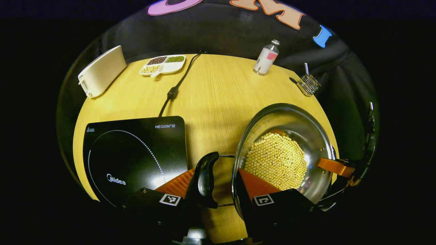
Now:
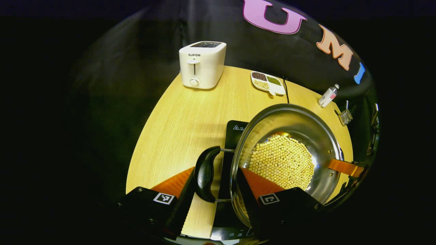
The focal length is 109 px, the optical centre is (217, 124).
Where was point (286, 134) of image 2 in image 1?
[280, 133]
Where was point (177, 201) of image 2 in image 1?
on the gripper
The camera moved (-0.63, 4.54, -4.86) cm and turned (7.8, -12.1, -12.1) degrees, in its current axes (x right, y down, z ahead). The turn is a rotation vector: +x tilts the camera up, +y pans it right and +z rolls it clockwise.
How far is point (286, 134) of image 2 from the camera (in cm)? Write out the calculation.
Same point in image 1: (280, 133)
Lens distortion: too large to triangulate
Depth by eye ≈ 20.9 cm
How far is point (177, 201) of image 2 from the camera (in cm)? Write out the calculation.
Same point in image 1: it moves with the camera, so can't triangulate
Depth by eye ≈ 6.3 cm
